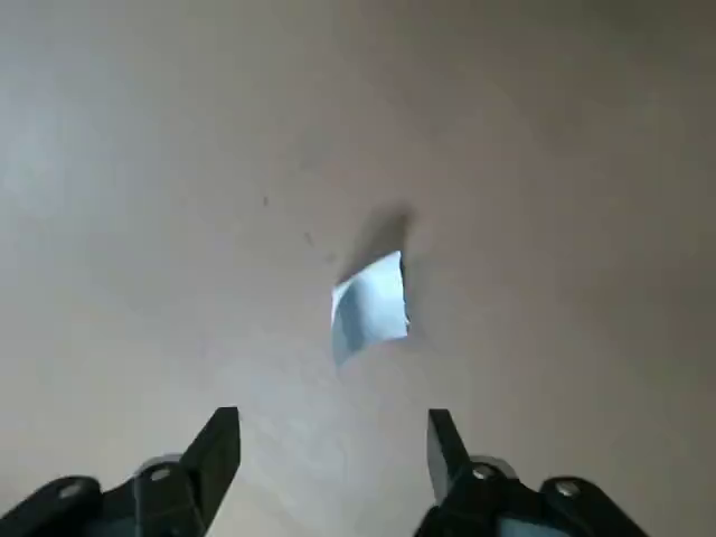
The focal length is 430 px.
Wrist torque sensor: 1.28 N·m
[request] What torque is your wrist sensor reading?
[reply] 1.28 N·m
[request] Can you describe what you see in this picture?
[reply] A small, pale bluish-white curled piece of what looks like paper sits on a plain beige-grey surface, with two black gripper fingers at the bottom of the view.
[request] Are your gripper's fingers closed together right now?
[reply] No, they're apart.
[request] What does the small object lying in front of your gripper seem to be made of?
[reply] It looks like it is made of paper or a similar thin sheet material.
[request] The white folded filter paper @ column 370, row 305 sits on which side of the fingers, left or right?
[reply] right
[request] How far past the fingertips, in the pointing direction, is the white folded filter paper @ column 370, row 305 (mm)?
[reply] 139 mm
